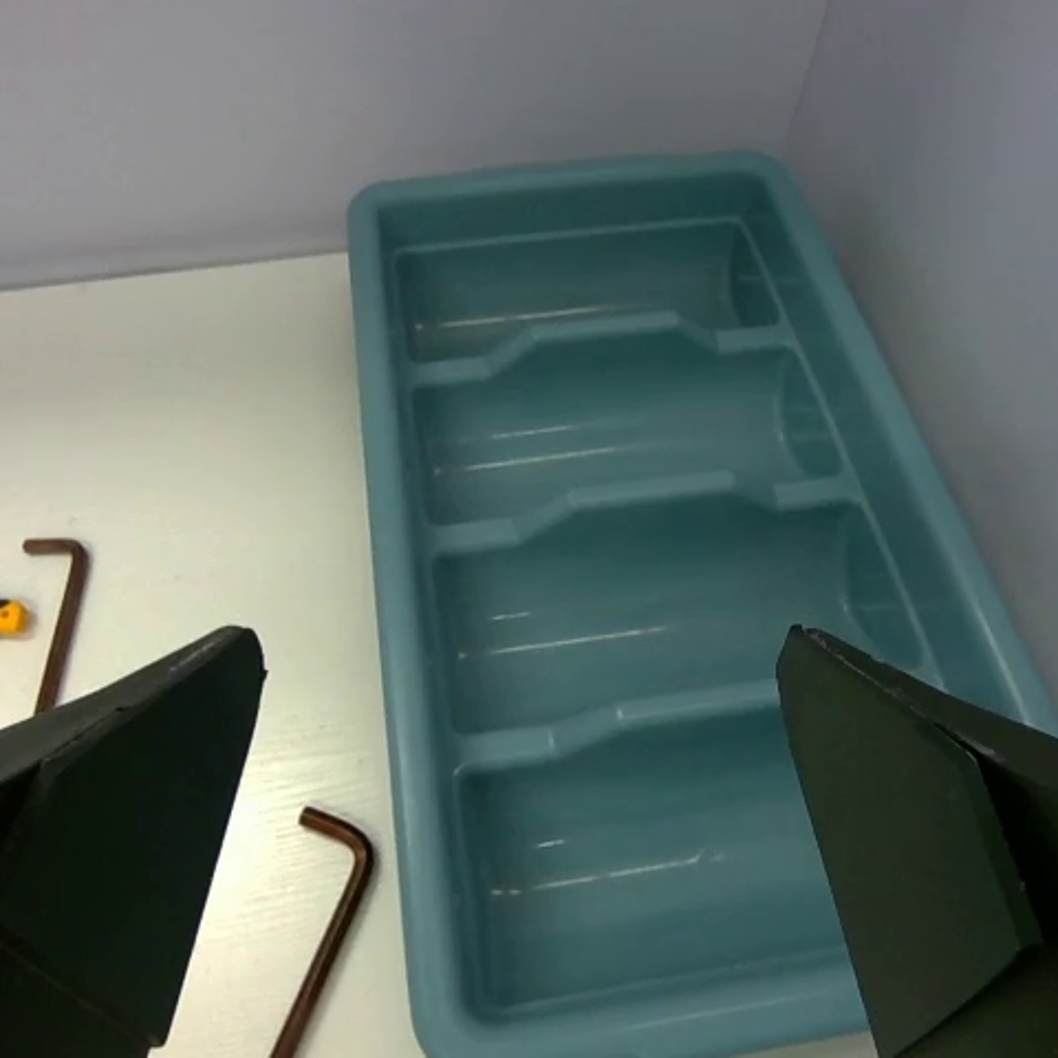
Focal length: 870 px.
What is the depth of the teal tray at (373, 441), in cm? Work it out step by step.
Real span: about 29.5 cm
Edge pixels: (379, 634), (992, 584)
Span in the image = sqrt((992 - 379)^2 + (634 - 584)^2) = 615 px
Distance = focal length * real span / span in the image = 870 * 29.5 / 615 = 41.7 cm
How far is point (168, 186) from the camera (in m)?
0.619
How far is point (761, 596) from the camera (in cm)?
50.8
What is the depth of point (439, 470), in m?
0.542
